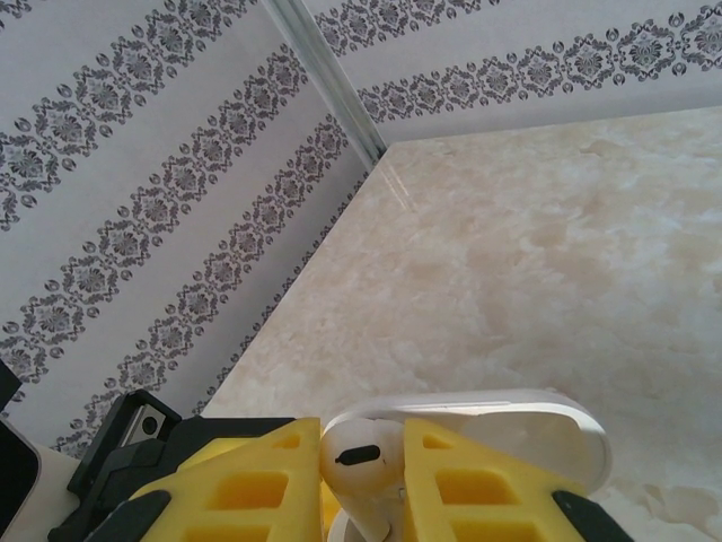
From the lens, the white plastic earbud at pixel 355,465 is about 79 mm away.
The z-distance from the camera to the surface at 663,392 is 335 mm.
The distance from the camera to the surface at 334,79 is 755 mm.
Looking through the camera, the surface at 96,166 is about 537 mm away.
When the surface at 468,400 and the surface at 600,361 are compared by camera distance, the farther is the surface at 600,361.
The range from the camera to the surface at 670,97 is 511 mm.
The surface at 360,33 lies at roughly 671 mm from the camera.
